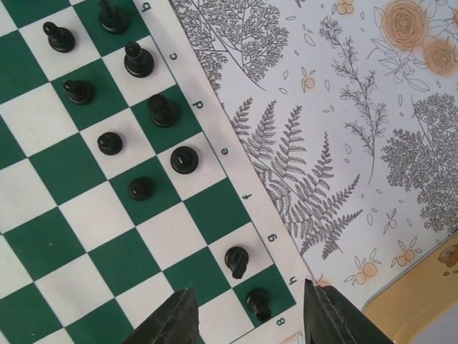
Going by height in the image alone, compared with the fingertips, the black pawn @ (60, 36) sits higher.
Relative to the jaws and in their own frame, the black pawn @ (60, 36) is 4.9 in to the left, 2.7 in up and 5.9 in forward.
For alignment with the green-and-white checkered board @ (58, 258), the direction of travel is left.
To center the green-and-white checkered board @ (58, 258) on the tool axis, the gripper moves 5.4 in to the left and 2.7 in down.
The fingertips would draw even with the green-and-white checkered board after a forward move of 4.2 in.
